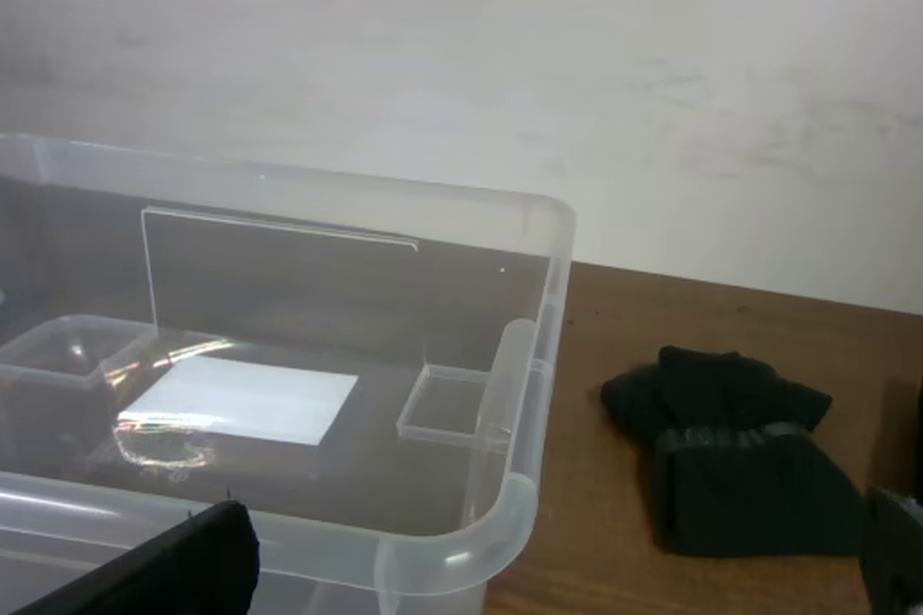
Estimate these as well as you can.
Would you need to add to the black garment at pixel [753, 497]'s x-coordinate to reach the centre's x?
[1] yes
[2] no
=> [2] no
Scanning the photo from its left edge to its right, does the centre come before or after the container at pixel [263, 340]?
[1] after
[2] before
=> [1] after
